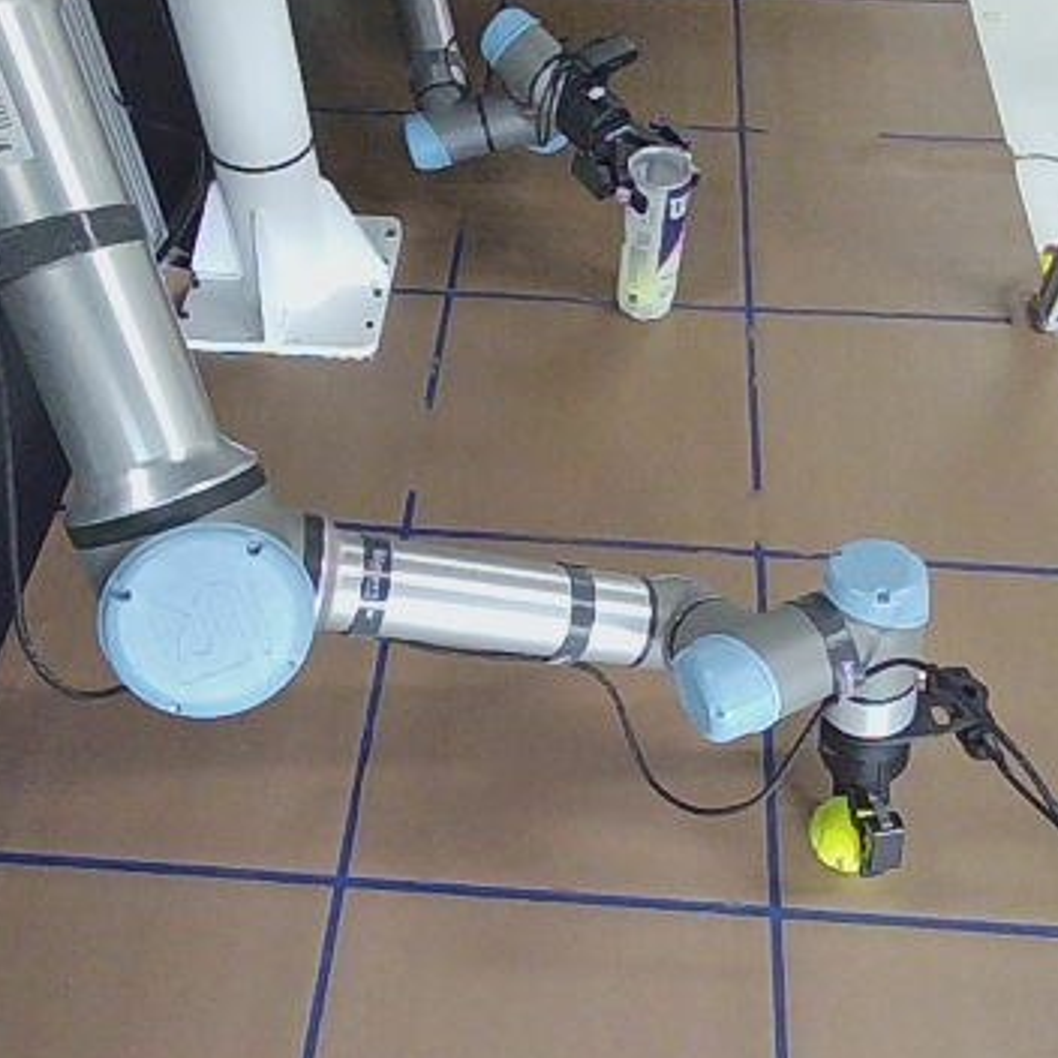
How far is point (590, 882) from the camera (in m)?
1.023
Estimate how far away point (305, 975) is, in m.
0.977
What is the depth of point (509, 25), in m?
1.357
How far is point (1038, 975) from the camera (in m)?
0.978
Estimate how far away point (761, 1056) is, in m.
0.935
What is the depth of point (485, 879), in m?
1.026
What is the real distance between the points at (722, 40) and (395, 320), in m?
0.848
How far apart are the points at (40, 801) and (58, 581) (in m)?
0.259
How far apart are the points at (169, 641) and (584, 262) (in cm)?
105.6
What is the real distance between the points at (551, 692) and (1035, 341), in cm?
80.7
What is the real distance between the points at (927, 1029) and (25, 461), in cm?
83.3
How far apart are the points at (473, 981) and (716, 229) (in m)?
1.073
